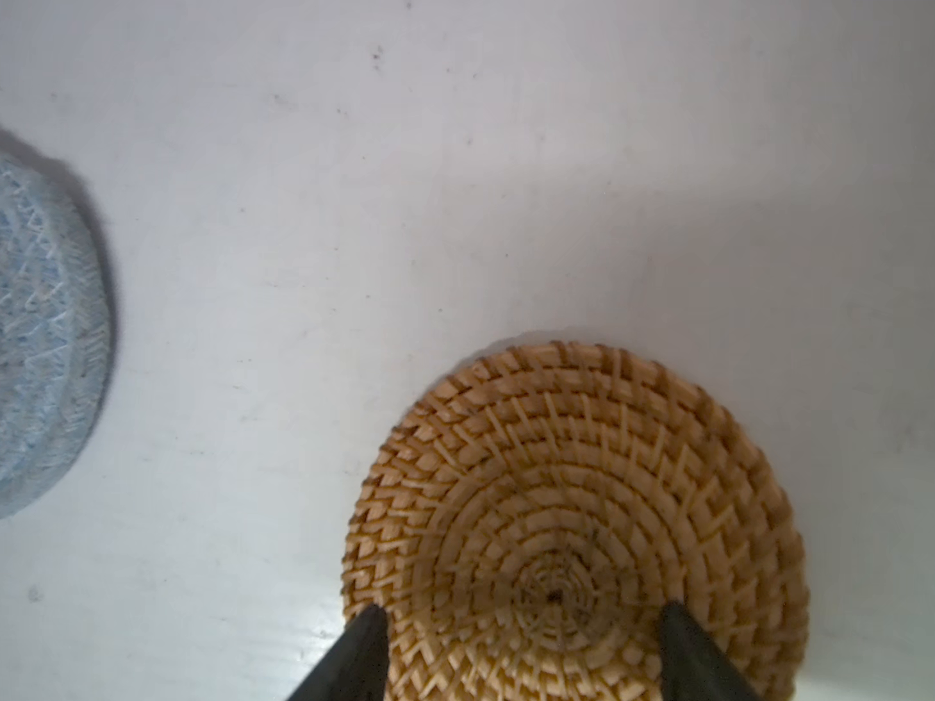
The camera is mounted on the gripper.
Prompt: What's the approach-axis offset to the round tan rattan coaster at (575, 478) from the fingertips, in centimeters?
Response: about 1.6 cm

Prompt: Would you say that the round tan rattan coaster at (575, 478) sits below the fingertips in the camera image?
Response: no

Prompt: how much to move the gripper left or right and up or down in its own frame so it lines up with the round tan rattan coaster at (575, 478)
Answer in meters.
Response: 0.012 m right and 0.025 m up

